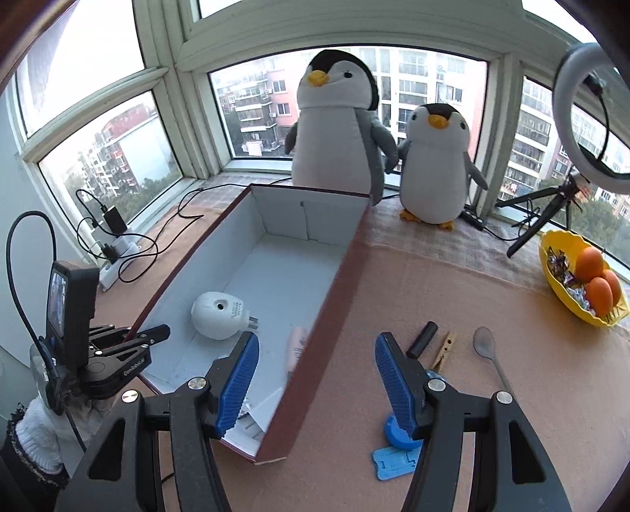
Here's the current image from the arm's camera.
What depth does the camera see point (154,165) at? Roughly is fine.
51 cm

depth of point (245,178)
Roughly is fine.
59 cm

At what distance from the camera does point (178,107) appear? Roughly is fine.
45 cm

